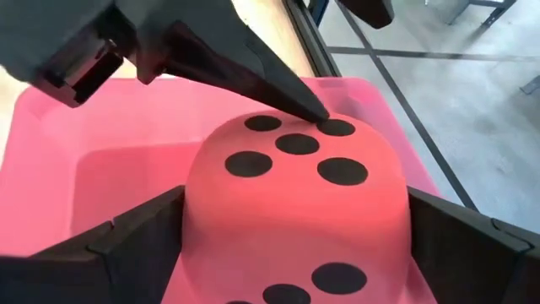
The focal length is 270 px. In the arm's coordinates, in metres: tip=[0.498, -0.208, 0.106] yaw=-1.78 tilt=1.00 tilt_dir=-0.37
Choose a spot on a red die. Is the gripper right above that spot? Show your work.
Red die: pixel (295, 194)
Spot straight below the gripper: (294, 198)
Gap right in the picture ~ -0.008 m
Gap up in the picture ~ -0.011 m
Picture right, in the arm's axes = (cos(yaw), sin(yaw)) = (cos(-1.78), sin(-1.78)) = (-0.208, -0.978)
Picture up, in the arm's axes = (-sin(yaw), cos(yaw)) = (0.978, -0.208)
Move = gap right * picture right + gap up * picture up = -0.008 * (-0.208, -0.978) + (-0.011) * (0.978, -0.208) = (-0.009, 0.010) m
New position = tip + move = (0.498, -0.208) + (-0.009, 0.010) = (0.489, -0.198) m
Length of the move = sqrt((-0.009)**2 + 0.010**2) = 0.013 m
Lined up (within 0.02 m)? 0.013 < 0.02, so yes
